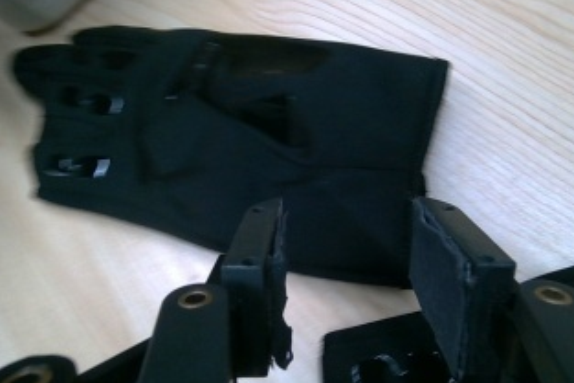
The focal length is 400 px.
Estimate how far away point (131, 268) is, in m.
0.168
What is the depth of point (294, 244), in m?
0.146
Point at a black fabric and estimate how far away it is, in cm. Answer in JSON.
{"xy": [206, 123], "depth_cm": 16.4}
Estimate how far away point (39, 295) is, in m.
0.172
